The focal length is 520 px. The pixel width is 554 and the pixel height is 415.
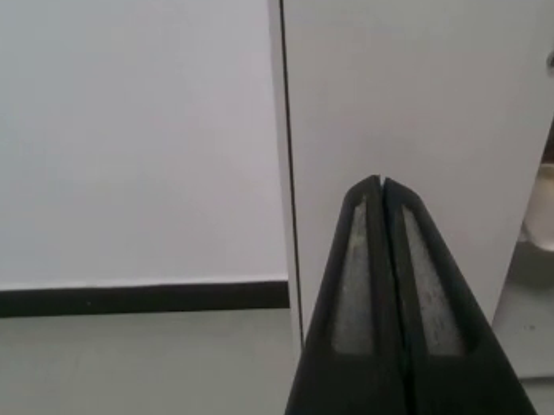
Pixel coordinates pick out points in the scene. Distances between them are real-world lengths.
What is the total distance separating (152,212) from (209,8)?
368 millimetres

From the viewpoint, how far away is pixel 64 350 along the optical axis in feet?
3.372

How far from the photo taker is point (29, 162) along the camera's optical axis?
0.867 meters

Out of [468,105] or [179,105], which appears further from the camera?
[179,105]

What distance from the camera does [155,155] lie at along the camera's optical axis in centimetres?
84.9

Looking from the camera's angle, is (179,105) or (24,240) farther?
(24,240)

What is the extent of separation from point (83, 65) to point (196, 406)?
57.6 cm

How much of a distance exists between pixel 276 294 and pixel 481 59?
27.10 inches

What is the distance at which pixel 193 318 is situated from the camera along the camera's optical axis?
1.055m

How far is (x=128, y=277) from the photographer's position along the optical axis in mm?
1023

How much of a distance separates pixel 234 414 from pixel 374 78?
67.2 centimetres

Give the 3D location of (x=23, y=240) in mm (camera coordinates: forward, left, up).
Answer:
(972, 440, -59)

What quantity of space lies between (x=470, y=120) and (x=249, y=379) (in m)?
0.659

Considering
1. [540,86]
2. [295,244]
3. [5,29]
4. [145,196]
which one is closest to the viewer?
[540,86]

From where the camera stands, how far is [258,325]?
3.363ft

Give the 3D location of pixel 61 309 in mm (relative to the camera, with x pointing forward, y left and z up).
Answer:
(1069, 415, -199)

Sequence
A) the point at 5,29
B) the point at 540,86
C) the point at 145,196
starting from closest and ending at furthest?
the point at 540,86
the point at 5,29
the point at 145,196

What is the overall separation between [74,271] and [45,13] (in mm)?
481

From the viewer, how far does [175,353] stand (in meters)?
1.001

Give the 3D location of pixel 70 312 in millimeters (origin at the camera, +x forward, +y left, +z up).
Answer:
(1074, 399, -206)

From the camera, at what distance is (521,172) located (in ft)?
1.648

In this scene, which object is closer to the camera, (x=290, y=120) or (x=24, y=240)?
(x=290, y=120)

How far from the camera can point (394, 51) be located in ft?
1.393
